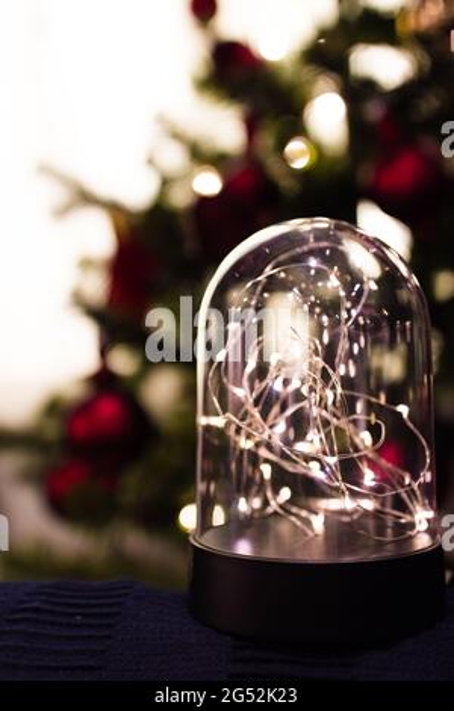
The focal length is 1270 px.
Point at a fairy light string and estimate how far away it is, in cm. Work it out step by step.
Position in the image: (315, 412)
Opposite edges: (264, 270), (376, 539)
Apparent span = √((376 - 264)² + (539 - 270)²) = 291 px
True span ≈ 13.9 cm
Depth = focal length × true span / apparent span = 1270 × 13.9 / 291 = 60.7 cm
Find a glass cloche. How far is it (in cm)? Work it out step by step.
Position in the image: (317, 442)
Opposite edges: (310, 221), (320, 639)
Apparent span = √((320 - 310)² + (639 - 221)²) = 418 px
True span ≈ 19.7 cm
Depth = focal length × true span / apparent span = 1270 × 19.7 / 418 = 59.9 cm
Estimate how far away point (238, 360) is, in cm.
61.1
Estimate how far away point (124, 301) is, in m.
0.786
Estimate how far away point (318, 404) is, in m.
0.583
